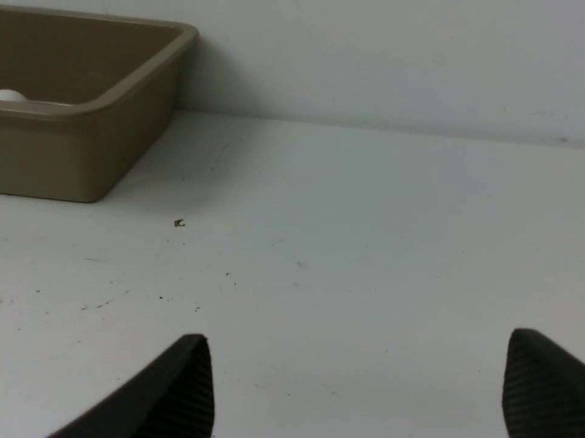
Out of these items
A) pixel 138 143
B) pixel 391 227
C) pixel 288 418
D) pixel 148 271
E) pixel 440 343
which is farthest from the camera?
pixel 138 143

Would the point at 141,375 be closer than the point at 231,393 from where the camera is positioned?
Yes

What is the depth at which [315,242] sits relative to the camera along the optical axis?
1.349ft

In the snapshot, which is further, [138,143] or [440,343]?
[138,143]

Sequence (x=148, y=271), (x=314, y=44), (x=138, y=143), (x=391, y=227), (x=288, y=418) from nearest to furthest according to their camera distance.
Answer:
1. (x=288, y=418)
2. (x=148, y=271)
3. (x=391, y=227)
4. (x=138, y=143)
5. (x=314, y=44)

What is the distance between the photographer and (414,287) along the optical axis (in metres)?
0.370

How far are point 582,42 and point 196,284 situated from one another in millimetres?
415

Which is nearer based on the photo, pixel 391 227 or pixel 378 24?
pixel 391 227

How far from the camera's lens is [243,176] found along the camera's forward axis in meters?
0.489

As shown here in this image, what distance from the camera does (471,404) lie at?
0.957 feet

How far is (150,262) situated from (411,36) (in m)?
0.323

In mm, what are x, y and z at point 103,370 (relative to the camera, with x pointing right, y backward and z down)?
(-103, -312, 83)

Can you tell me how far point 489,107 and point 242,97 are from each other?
0.844 feet

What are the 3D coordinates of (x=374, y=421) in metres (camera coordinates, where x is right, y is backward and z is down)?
(0.042, -0.283, 0.105)

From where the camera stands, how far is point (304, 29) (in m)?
0.539

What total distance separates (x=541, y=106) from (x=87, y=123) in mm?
422

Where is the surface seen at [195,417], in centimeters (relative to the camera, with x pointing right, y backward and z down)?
(-1.8, -10.6, 3.8)

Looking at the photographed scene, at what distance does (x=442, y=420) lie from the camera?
0.284 m

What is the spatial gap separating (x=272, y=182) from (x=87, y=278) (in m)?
0.172

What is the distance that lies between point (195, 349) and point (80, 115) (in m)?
0.306

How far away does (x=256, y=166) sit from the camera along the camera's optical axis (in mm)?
504

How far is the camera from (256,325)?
13.39 inches

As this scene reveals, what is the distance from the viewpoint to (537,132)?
561mm
